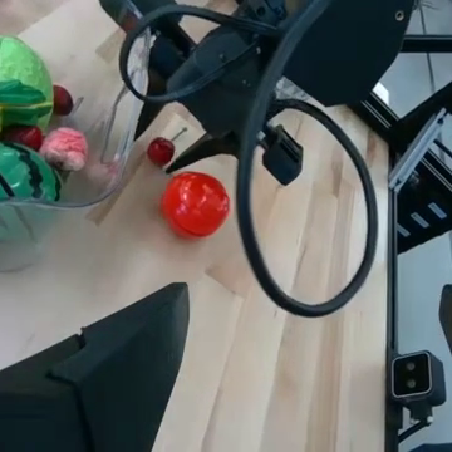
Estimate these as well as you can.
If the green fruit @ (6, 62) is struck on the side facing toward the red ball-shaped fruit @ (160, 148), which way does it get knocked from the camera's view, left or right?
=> left
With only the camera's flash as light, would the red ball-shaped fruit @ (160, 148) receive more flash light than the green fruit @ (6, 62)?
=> no
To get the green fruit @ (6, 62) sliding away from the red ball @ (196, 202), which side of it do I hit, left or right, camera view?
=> right
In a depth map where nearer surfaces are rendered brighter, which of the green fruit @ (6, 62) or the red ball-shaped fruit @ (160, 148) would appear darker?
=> the red ball-shaped fruit
